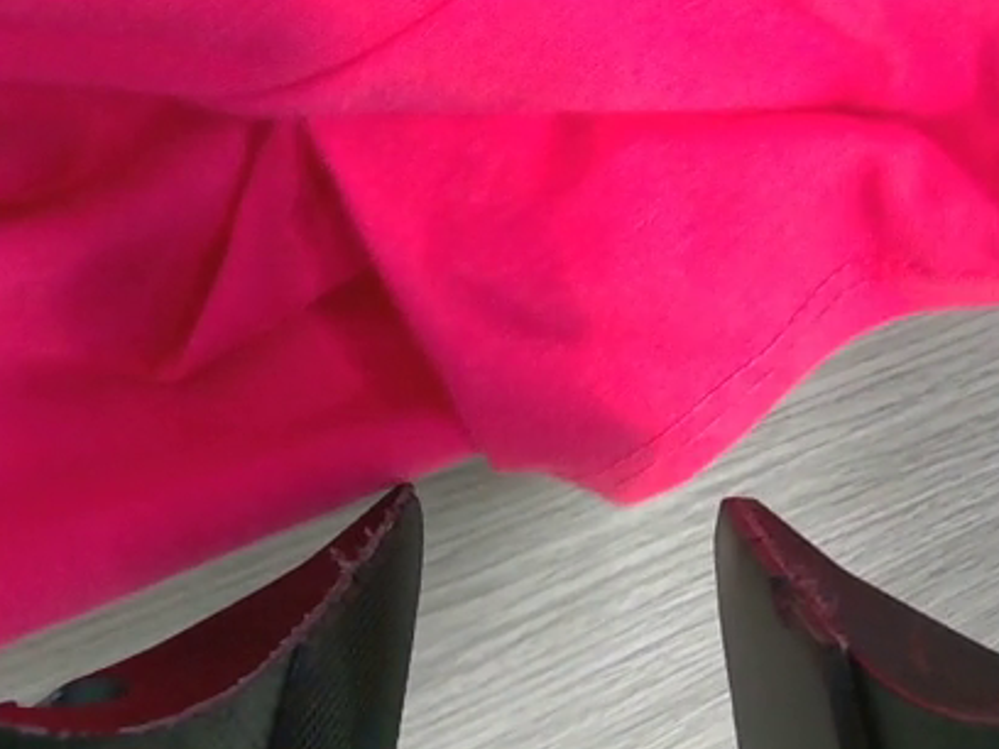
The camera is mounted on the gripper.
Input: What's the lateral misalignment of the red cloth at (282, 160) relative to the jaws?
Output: Roughly 3.6 cm to the left for the red cloth at (282, 160).
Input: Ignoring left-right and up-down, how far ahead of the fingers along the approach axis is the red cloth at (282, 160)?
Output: About 1.9 cm, forward only.
